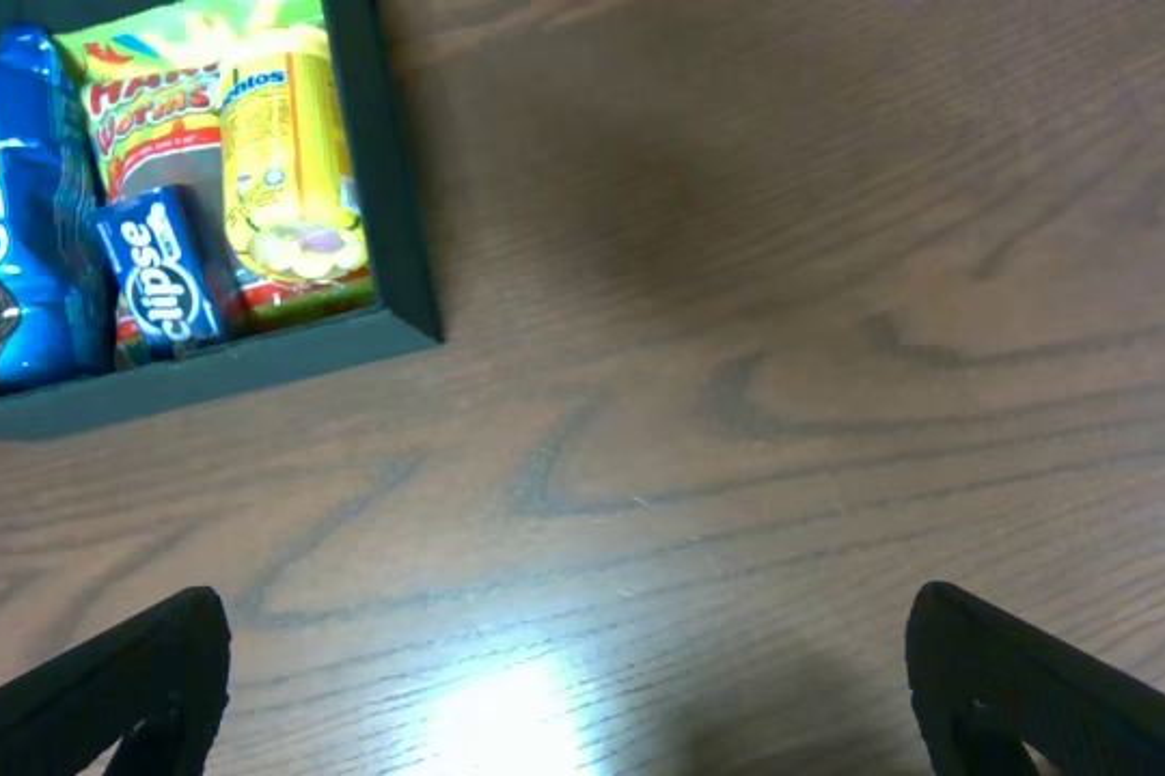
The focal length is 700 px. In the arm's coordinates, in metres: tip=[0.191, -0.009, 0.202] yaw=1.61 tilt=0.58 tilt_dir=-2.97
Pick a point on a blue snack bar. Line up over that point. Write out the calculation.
Blue snack bar: at (35, 184)
Spot straight below the gripper: (600, 533)
Error right in the picture ≈ -0.251 m
Error up in the picture ≈ 0.151 m
Picture right, in the arm's axes = (cos(yaw), sin(yaw)) = (cos(1.61), sin(1.61)) = (-0.039, 0.999)
Picture up, in the arm's axes = (-sin(yaw), cos(yaw)) = (-0.999, -0.039)
Move = error right · picture right + error up · picture up = -0.251 · (-0.039, 0.999) + 0.151 · (-0.999, -0.039) = (-0.141, -0.257) m
Goal = tip + move = (0.191, -0.009) + (-0.141, -0.257) = (0.050, -0.266) m
Distance to move = √((-0.141)² + (-0.257)²) = 0.293 m
Lined up before the move (within 0.02 m)? 0.293 ≥ 0.02, so no
